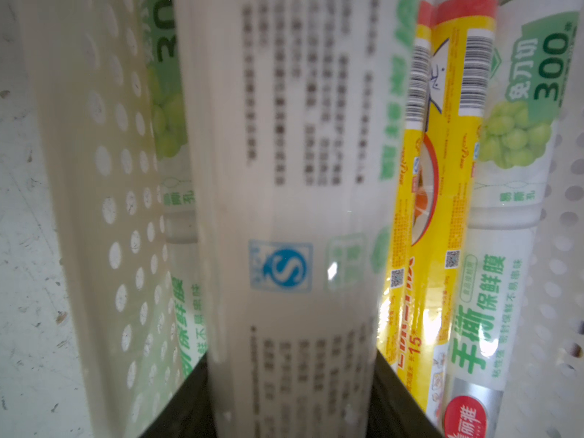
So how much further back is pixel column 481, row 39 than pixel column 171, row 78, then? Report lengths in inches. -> 1.3
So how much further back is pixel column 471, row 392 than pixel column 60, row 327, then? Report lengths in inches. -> 0.9
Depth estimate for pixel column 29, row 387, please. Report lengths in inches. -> 5.9
